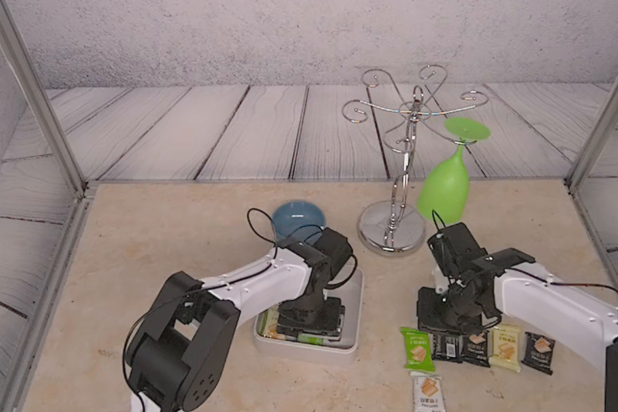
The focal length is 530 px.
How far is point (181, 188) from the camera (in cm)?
124.6
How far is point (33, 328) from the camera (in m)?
1.043
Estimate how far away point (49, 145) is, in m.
1.155
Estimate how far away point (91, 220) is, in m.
1.190
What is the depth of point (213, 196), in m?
1.228
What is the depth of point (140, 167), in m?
1.244
